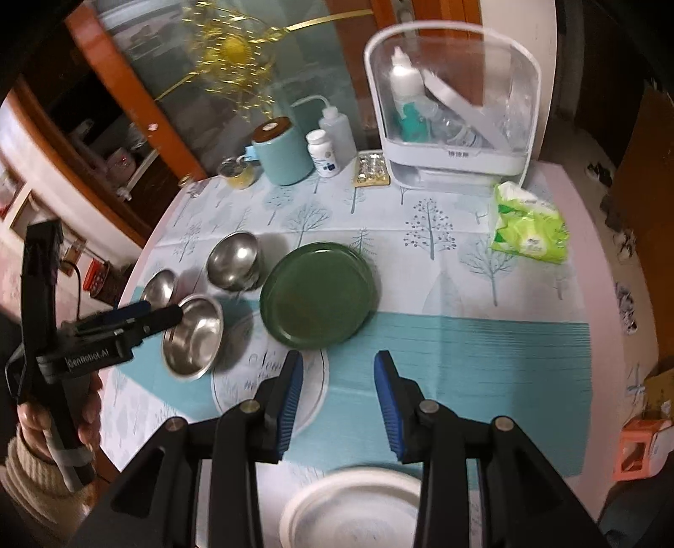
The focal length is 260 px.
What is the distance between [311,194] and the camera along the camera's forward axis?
1.647 feet

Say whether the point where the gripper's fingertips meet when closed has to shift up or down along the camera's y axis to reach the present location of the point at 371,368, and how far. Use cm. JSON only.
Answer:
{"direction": "down", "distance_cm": 6.5}

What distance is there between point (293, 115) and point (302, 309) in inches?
17.71

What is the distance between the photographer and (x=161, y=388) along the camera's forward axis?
38.8 cm

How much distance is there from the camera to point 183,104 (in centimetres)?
46.3

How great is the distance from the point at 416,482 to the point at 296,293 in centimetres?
31.5

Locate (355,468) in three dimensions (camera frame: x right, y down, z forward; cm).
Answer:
(2.1, 22.1, 26.6)

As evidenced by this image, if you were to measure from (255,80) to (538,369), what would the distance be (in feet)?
2.459

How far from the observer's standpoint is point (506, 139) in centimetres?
28.0

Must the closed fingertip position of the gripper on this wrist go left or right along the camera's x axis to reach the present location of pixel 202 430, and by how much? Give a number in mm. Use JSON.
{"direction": "left", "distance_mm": 43}

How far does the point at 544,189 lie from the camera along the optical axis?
36.4 centimetres

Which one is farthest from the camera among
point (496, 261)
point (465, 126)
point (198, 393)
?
point (198, 393)

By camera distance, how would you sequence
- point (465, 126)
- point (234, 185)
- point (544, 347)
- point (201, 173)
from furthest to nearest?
point (201, 173) > point (234, 185) > point (465, 126) > point (544, 347)

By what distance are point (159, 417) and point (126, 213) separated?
123.6 centimetres

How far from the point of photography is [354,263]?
0.380 metres

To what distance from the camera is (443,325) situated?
1.052ft

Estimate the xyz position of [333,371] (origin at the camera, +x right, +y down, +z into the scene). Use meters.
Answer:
(-0.006, 0.108, 0.332)

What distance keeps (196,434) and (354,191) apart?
1.582 ft

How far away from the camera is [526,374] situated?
0.256m

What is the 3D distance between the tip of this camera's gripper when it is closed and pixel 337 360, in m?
0.217

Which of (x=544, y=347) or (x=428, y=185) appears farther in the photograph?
(x=428, y=185)

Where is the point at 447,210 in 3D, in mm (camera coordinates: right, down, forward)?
(188, -137, 399)

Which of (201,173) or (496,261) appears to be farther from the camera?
(201,173)

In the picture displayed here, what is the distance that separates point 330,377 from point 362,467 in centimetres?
12.8

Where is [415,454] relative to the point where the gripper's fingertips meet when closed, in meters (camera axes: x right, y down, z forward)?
(0.021, 0.011, -0.068)

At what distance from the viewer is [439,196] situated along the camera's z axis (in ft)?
1.368
